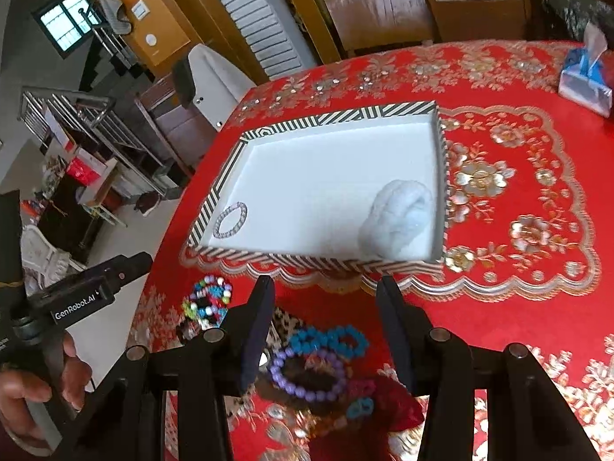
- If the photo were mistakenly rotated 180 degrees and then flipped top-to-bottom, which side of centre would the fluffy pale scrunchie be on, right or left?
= left
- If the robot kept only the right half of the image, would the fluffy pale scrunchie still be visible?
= yes
